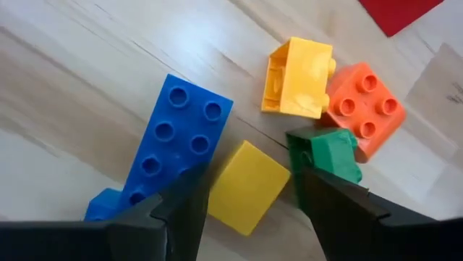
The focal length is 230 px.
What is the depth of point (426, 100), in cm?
14.4
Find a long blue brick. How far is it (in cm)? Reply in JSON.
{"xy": [170, 141], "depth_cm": 10.4}
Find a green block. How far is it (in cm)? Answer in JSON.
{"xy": [329, 152], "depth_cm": 10.6}
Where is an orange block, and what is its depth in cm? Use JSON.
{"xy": [362, 109], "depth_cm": 11.7}
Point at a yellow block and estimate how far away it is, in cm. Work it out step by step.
Location: (246, 185)
Edge pixels: (221, 222), (268, 155)
Size in pixels = √((268 − 221)² + (222 − 155)²) = 82 px
Physical size ≈ 3.9 cm
Depth = focal length × physical size ÷ size in pixels = 230 × 3.9 ÷ 82 = 10.9 cm
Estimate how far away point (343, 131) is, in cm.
10.7
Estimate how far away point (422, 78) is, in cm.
14.3
